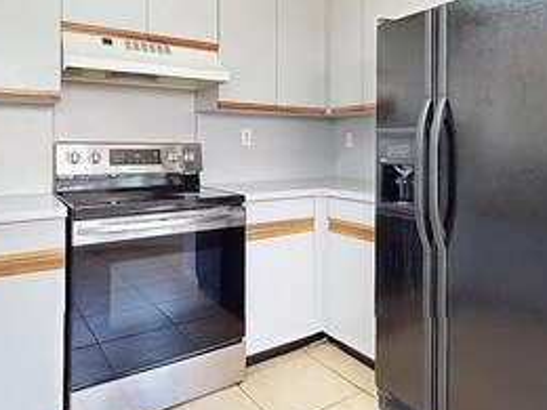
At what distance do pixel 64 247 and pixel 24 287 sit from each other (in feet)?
0.60

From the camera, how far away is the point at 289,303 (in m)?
2.48

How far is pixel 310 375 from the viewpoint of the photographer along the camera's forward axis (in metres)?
2.36

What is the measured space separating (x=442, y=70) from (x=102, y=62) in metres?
1.45

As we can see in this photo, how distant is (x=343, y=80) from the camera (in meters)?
2.72

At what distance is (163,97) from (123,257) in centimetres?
103

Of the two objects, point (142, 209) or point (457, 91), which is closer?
point (457, 91)

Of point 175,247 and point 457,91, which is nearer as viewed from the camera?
point 457,91

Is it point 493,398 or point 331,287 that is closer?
point 493,398

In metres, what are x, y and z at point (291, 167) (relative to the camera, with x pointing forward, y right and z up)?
(3.09, 0.14, 0.29)

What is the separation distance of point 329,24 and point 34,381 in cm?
241

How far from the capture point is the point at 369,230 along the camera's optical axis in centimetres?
221

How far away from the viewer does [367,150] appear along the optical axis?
294 cm

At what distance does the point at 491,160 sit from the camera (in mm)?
1420

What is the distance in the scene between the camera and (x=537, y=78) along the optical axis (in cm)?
126

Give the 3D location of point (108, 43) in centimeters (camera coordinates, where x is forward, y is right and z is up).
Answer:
(208, -76, 77)

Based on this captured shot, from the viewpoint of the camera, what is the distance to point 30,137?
2.23 m

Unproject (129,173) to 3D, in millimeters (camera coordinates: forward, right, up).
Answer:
(2431, -738, 192)

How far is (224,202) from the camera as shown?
2.15 metres

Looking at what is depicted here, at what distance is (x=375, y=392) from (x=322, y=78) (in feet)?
5.90

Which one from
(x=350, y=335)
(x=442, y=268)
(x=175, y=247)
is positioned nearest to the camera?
(x=442, y=268)

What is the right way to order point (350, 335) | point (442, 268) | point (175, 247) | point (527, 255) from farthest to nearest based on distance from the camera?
point (350, 335)
point (175, 247)
point (442, 268)
point (527, 255)

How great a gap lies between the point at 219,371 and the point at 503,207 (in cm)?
147
